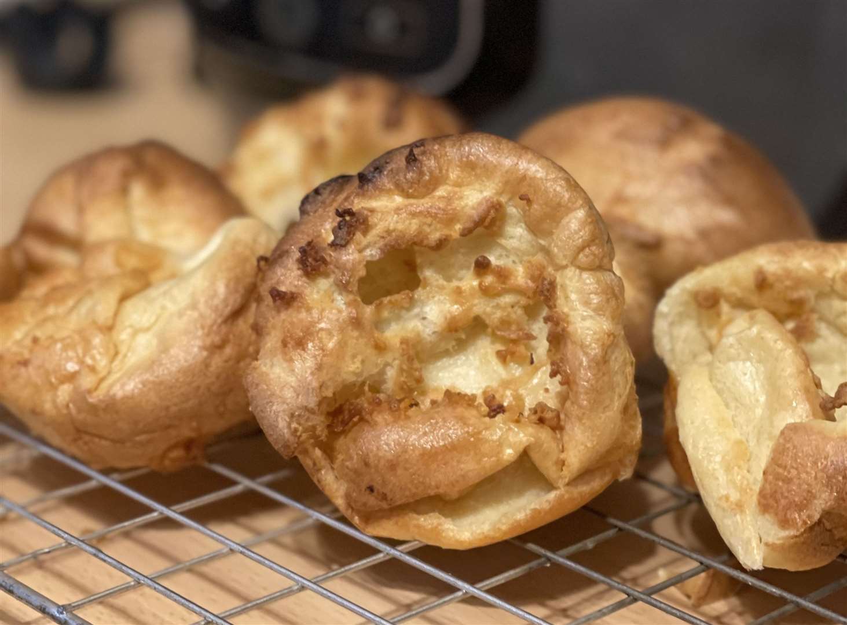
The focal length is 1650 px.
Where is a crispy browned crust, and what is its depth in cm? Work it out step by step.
Pixel: (432, 310)
Edge pixels: (405, 147), (490, 540)
Apparent size = √((490 - 405)² + (540 - 147)²) = 402 px
True size ≈ 8.0 cm
Depth = focal length · true size / apparent size = 1650 · 8.0 / 402 = 32.8 cm
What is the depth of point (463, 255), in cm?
33.6
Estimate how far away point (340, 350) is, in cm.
32.6
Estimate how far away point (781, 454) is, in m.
0.311
